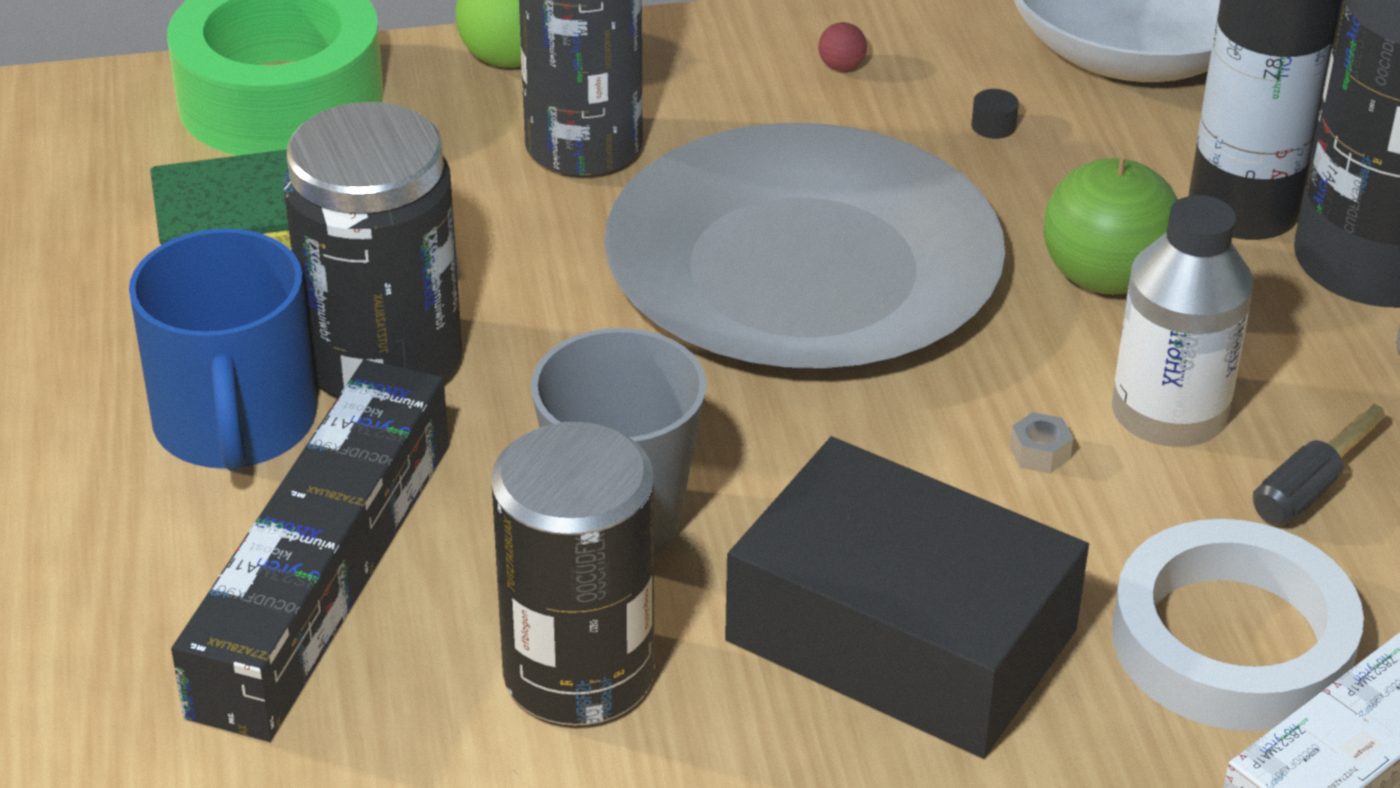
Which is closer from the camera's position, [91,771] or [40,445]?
[91,771]

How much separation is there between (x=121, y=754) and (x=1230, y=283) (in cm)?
53.9

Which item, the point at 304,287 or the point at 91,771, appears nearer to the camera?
the point at 91,771

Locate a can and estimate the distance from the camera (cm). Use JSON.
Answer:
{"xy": [575, 571], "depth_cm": 105.9}

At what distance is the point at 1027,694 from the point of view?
1135mm

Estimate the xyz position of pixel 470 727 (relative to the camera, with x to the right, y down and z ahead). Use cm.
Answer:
(-9.8, 14.3, 112.3)

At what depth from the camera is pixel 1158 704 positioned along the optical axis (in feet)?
3.729

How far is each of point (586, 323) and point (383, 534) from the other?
0.188 metres

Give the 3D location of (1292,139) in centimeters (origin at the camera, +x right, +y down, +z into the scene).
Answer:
(30.3, -13.0, 134.5)

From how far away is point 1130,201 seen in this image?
1.308 meters

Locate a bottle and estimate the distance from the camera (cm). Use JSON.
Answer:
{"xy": [1183, 328], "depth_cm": 121.5}

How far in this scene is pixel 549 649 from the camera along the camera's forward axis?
109.1 cm

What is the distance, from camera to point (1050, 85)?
1492mm

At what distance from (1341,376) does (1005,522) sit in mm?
254

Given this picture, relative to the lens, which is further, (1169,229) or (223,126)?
(223,126)

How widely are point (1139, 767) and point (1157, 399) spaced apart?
8.23 inches

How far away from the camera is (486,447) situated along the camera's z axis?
1.257 m

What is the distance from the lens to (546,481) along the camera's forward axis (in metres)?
1.061

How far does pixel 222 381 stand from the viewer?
1183mm
